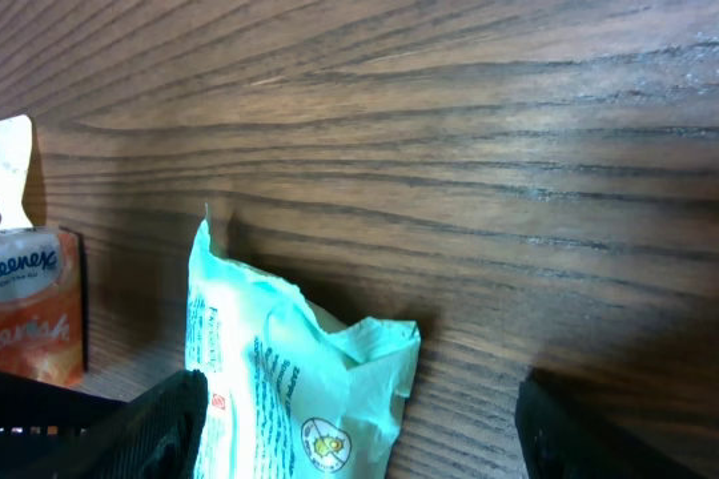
**Turn the picture upside down. Is the green wipes pack @ (x=309, y=377) now to the left or right of the orange Kleenex tissue pack @ (x=13, y=305)? Format: JSON**
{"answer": "left"}

**Would the NumPy slice img[:, img.shape[1] // 2:] include the orange Kleenex tissue pack @ (x=13, y=305)? Format: JSON**
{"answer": "no"}

**Using a camera frame where z increases straight out from the lens, is the z value of the green wipes pack @ (x=309, y=377) smaller than that of the orange Kleenex tissue pack @ (x=13, y=305)? Format: JSON**
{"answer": "yes"}

**With a depth crop keeping only points closer than some threshold, which of the orange Kleenex tissue pack @ (x=13, y=305) or the green wipes pack @ (x=309, y=377) could be kept while the other is removed? Format: JSON**
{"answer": "the green wipes pack"}

